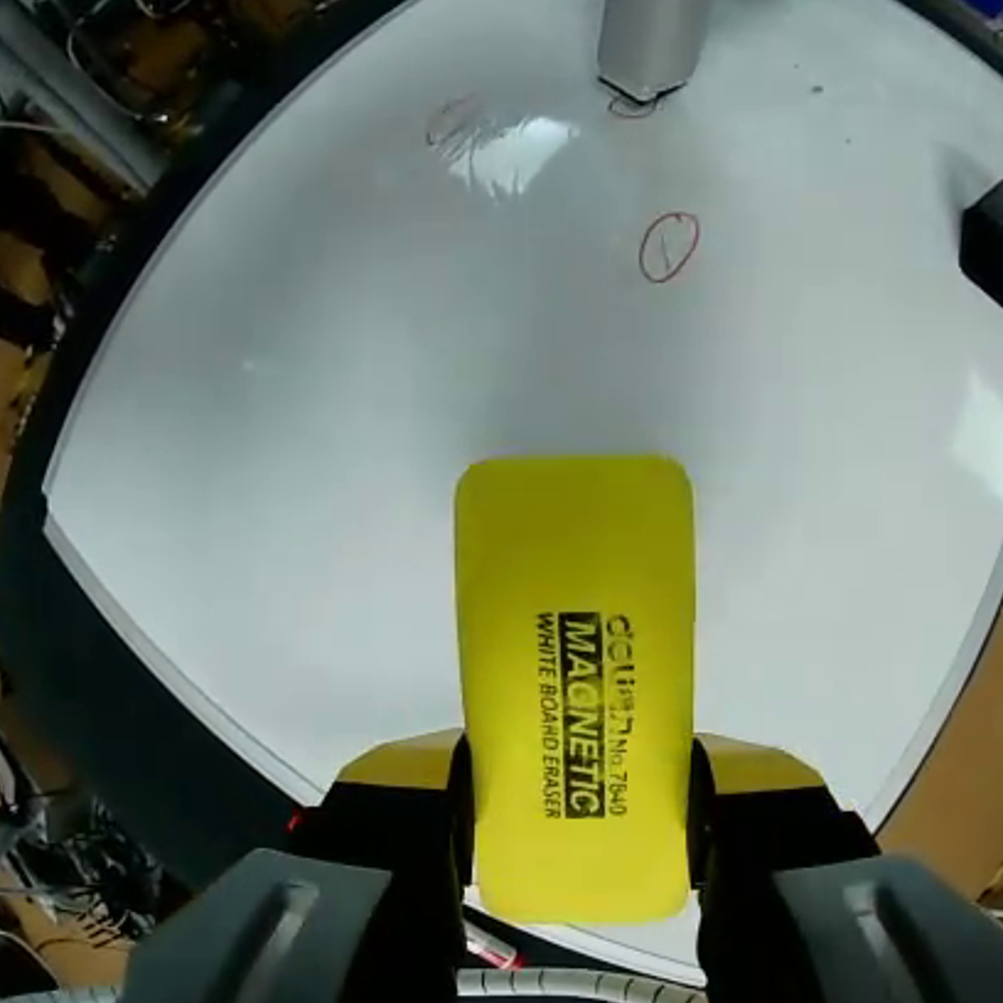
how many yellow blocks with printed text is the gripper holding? the gripper is holding one.
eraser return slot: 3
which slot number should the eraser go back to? the eraser should go back to slot 3.
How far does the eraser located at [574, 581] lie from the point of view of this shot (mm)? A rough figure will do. ~96 millimeters
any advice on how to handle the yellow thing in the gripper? grip it firmly by its sides and keep its underside flat against the white surface as you wipe.
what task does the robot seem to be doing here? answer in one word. erasing
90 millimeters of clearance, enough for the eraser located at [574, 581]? Yes
